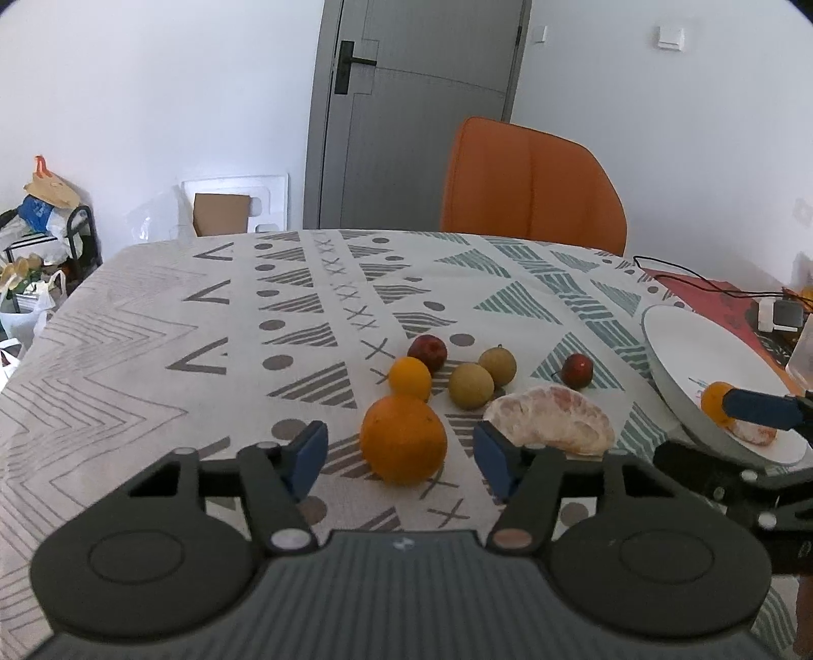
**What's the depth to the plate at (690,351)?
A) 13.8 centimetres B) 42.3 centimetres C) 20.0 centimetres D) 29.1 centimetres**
D

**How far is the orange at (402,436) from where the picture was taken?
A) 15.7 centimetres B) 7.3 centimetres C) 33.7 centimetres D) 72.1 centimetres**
A

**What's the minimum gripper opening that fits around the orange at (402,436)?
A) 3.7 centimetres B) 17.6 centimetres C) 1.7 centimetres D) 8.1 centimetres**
A

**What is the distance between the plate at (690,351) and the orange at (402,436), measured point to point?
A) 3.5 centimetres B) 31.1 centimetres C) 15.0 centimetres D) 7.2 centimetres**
B

